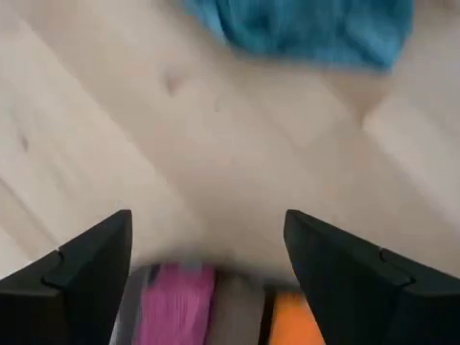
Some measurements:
(1) In gripper-forward terms, how far away is the pink tube at (x=180, y=302) from the tips?
Options: 4 cm | 7 cm | 13 cm
Solution: 7 cm
(2) How far does the TCP still need to travel forward to reach the level of the orange tube at (x=292, y=314)?
Options: 7 cm | 13 cm | 24 cm
Solution: 7 cm
(3) What lateral offset separates the orange tube at (x=292, y=314) from the gripper's fingertips?
Options: 7 cm left | 7 cm right
Solution: 7 cm right
